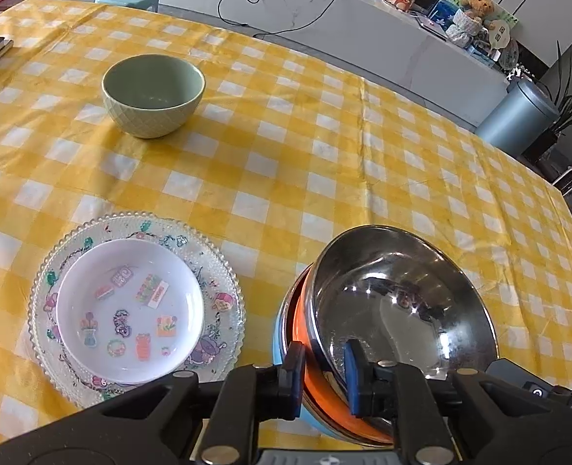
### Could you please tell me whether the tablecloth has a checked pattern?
Yes, it does.

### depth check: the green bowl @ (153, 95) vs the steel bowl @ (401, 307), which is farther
Looks like the green bowl.

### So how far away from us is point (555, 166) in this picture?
Roughly 175.0 cm.

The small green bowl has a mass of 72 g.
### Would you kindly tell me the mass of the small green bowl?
72 g

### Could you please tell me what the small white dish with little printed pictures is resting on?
The beaded-edge plate

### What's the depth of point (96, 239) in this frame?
It's roughly 23.9 cm from the lens.

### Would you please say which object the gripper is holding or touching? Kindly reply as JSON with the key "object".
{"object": "steel bowl"}

